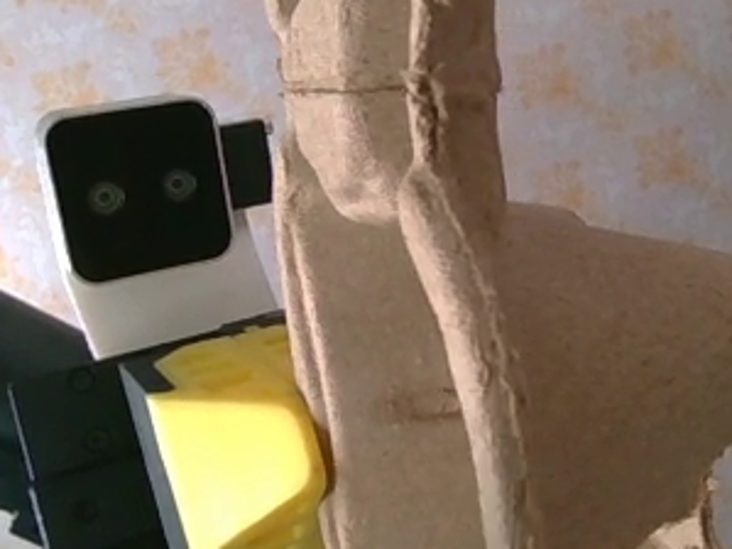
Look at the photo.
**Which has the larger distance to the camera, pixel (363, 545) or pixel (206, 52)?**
pixel (206, 52)

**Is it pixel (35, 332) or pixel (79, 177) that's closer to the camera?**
pixel (79, 177)

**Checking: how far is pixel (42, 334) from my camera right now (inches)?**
about 12 inches

